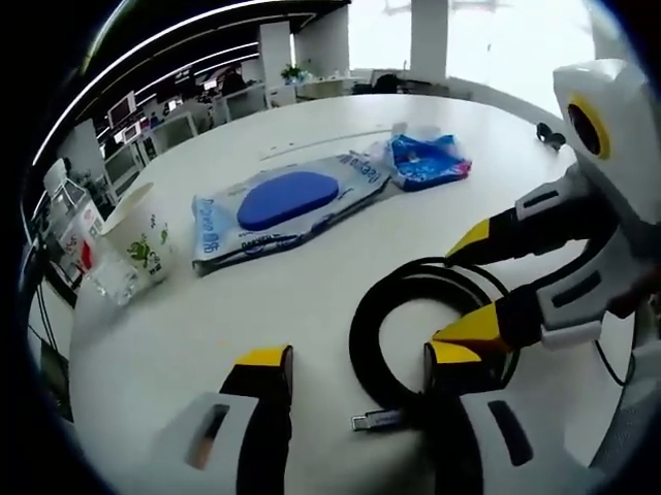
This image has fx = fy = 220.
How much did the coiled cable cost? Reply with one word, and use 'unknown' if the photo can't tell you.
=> Unknown
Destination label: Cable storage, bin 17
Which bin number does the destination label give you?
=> Bin 17
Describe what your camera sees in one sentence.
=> A robot gripper with yellow-tipped fingers works over a white table holding a coiled black cable, a pack of wipes, a paper cup and a plastic bottle, with an office in the background.
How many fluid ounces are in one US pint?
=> 16 fluid ounces
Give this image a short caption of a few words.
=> Robot grippers handling a coiled black cable
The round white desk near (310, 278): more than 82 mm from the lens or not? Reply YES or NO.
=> YES
